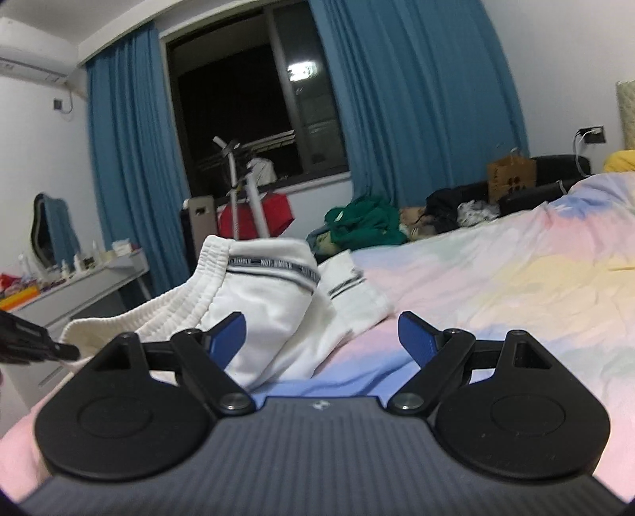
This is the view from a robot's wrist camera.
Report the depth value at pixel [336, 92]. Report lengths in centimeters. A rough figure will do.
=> About 148 centimeters.
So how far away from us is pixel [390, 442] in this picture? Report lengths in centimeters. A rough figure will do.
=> About 4 centimeters.
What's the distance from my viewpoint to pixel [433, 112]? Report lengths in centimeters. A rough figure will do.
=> About 148 centimeters.
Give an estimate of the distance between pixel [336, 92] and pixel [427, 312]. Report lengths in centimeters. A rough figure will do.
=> About 142 centimeters.
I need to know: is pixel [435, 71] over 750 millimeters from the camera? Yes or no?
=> Yes.
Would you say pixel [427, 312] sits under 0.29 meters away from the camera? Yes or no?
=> No.
